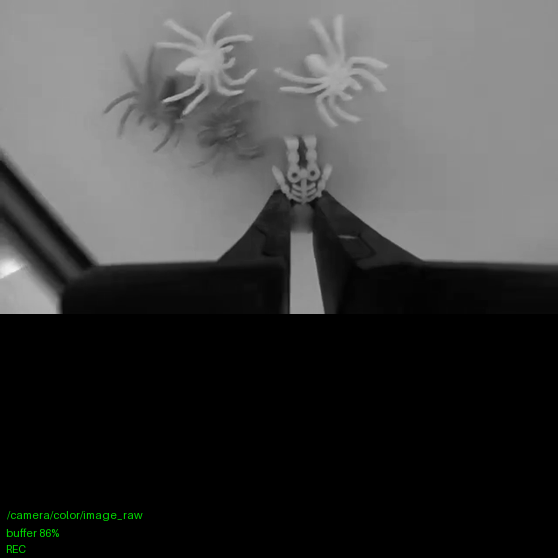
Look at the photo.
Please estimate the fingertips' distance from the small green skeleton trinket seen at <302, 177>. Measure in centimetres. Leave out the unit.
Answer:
1.5
